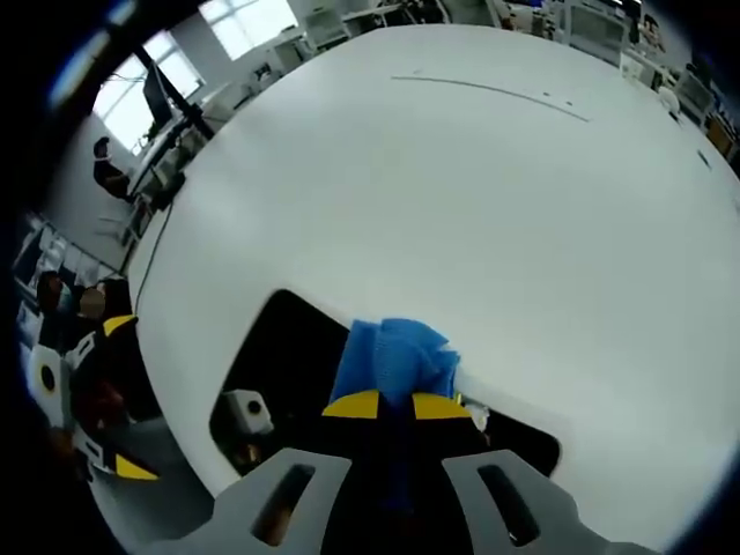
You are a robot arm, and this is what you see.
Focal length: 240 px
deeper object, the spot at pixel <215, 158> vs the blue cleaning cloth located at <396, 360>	The spot at pixel <215, 158>.
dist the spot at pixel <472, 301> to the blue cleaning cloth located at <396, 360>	66 mm.
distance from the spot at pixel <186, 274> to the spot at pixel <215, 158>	279 mm.
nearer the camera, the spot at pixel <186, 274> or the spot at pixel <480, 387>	The spot at pixel <480, 387>.
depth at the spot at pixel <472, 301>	145 mm.
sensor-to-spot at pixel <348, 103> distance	283 mm.
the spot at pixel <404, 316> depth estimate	153 mm.
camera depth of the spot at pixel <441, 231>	168 mm.
